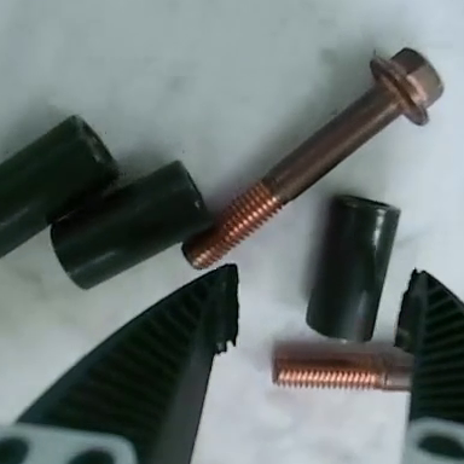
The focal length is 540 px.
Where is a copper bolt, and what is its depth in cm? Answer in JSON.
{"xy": [314, 161], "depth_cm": 12.8}
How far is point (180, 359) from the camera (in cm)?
9.7
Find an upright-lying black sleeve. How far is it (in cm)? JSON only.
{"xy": [355, 266], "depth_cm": 12.7}
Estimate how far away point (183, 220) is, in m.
0.122
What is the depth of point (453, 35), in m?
0.136
